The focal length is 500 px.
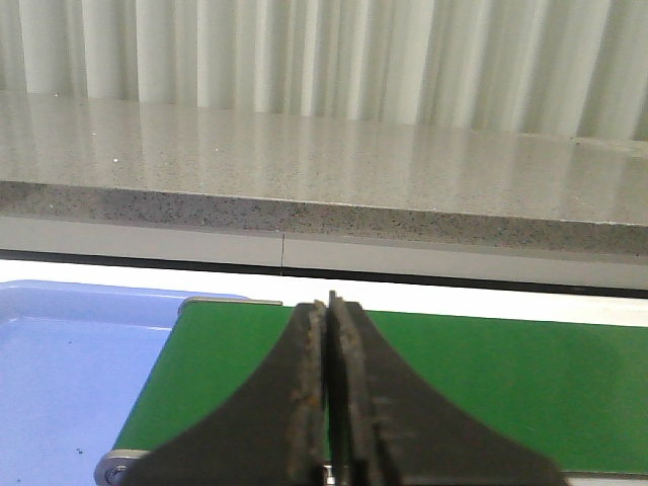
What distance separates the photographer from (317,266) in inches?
23.25

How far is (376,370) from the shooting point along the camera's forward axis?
0.086 metres

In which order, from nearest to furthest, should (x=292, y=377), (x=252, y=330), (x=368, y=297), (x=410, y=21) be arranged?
(x=292, y=377) < (x=252, y=330) < (x=368, y=297) < (x=410, y=21)

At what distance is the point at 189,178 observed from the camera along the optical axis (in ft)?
1.959

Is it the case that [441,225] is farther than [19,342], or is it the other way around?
[441,225]

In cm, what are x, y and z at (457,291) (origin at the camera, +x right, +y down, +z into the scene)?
(15.0, 8.0, 56.3)

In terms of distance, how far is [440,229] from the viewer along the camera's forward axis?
1.864 feet

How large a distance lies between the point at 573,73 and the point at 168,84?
0.835 m

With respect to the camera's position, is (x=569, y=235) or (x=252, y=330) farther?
(x=569, y=235)

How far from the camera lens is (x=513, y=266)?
1.968 feet

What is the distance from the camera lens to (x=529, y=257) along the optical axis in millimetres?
596

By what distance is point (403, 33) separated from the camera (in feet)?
3.251

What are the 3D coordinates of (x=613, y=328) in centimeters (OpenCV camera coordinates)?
(22.7, 8.5, 39.5)

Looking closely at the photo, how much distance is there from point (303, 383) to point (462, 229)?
512 millimetres

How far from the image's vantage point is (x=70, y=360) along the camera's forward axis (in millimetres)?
410

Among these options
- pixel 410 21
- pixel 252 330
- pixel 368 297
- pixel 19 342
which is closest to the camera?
pixel 252 330

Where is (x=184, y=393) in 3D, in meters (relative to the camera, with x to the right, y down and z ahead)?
(-0.083, 0.103, 0.297)

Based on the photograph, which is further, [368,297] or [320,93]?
[320,93]

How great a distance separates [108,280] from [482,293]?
413 millimetres

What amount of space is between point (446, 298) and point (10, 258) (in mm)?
500

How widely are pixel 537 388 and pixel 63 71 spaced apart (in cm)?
110.7

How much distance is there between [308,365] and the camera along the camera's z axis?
89mm

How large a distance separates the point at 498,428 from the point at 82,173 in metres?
0.514
